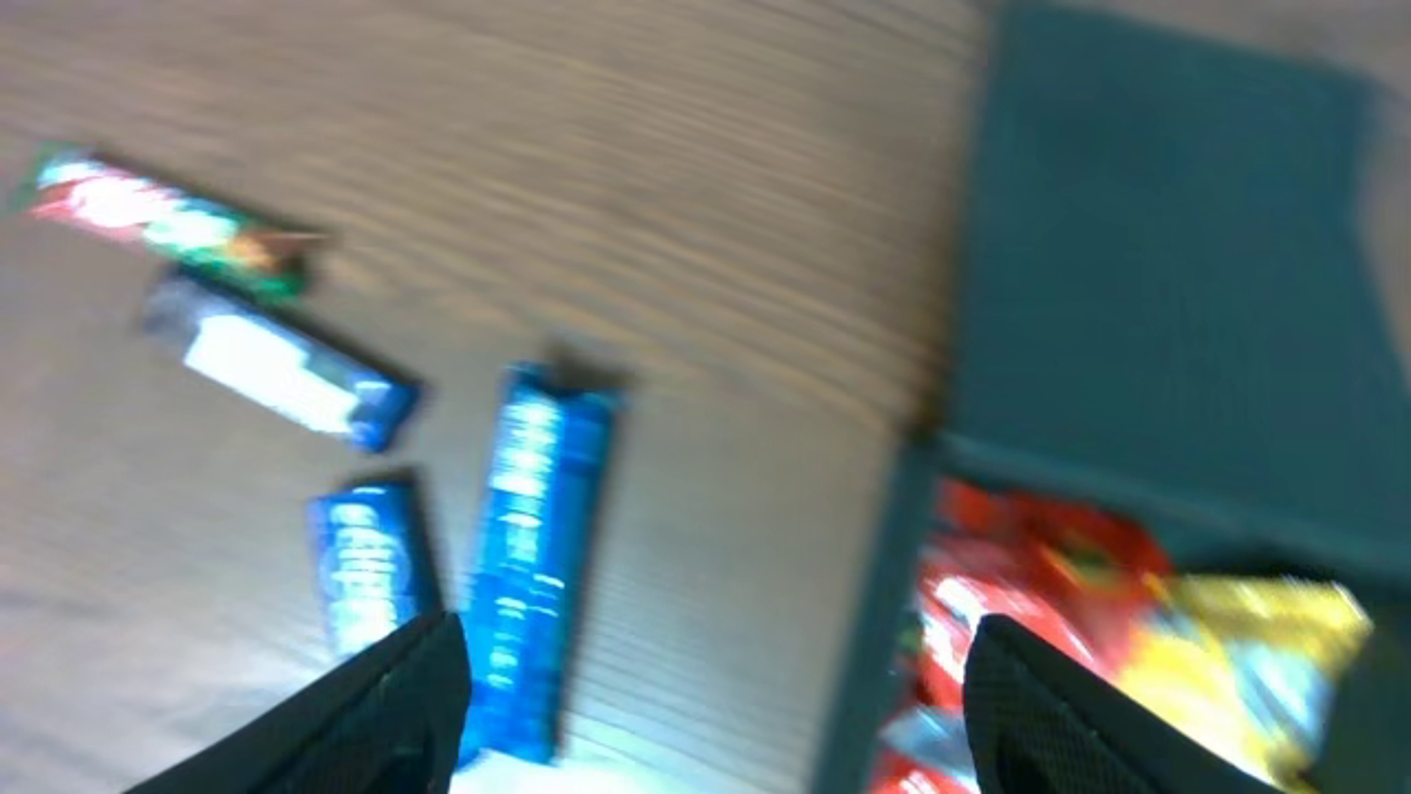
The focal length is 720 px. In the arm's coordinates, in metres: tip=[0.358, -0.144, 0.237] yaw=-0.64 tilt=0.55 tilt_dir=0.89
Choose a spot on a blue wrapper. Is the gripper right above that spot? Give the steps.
Blue wrapper: pixel (556, 422)
Spot straight below the gripper: (695, 517)
Gap right in the image ≈ -0.060 m
Gap up in the image ≈ 0.042 m
Image right, in the arm's axes = (cos(yaw), sin(yaw)) = (cos(-0.64), sin(-0.64)) = (0.802, -0.597)
Image up, in the arm's axes = (-sin(yaw), cos(yaw)) = (0.597, 0.802)
Move = gap right × image right + gap up × image up = -0.060 × (0.802, -0.597) + 0.042 × (0.597, 0.802) = (-0.023, 0.070) m
New position = tip + move = (0.358, -0.144) + (-0.023, 0.070) = (0.335, -0.074) m
Distance to move = √((-0.023)² + 0.070²) = 0.074 m
Lined up (within 0.02 m)? 0.074 ≥ 0.02, so no
